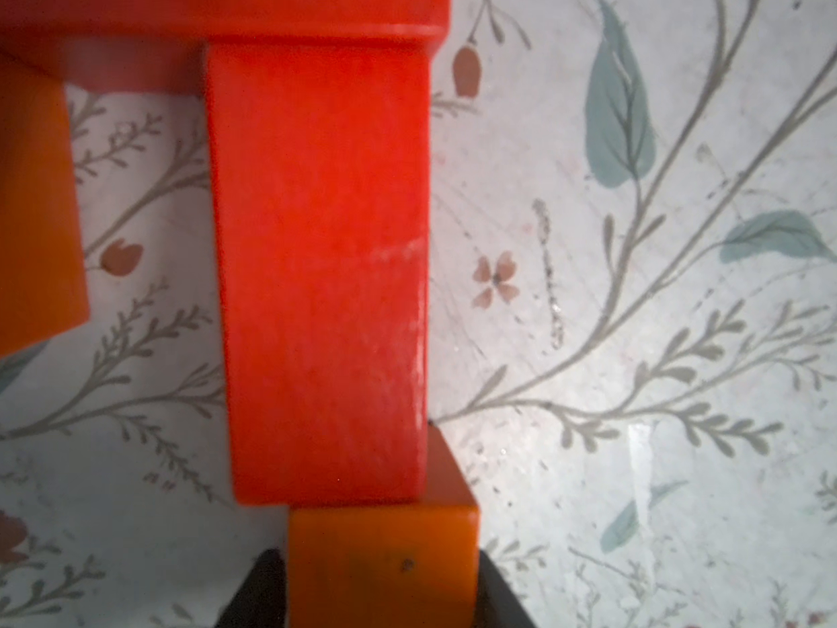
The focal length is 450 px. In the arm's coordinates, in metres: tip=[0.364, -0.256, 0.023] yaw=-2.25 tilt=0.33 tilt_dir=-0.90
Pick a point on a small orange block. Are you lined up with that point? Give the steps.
Small orange block: pixel (382, 612)
Where the gripper would land: (370, 571)
Offset right in the image ≈ 0.000 m
Offset up in the image ≈ 0.011 m, ignoring height (the point only appears below the landing spot because of the viewpoint)
Image right, in the arm's axes = (cos(yaw), sin(yaw)) = (cos(-2.25), sin(-2.25)) = (-0.628, -0.778)
Image up, in the arm's axes = (-sin(yaw), cos(yaw)) = (0.778, -0.628)
Move = offset right * image right + offset up * image up = 0.000 * (-0.628, -0.778) + 0.011 * (0.778, -0.628) = (0.009, -0.007) m
Target = tip + move = (0.364, -0.256) + (0.009, -0.007) = (0.373, -0.263) m
Distance to move = sqrt(0.009^2 + (-0.007)^2) = 0.011 m
Lined up (within 0.02 m)? 0.011 < 0.02, so yes
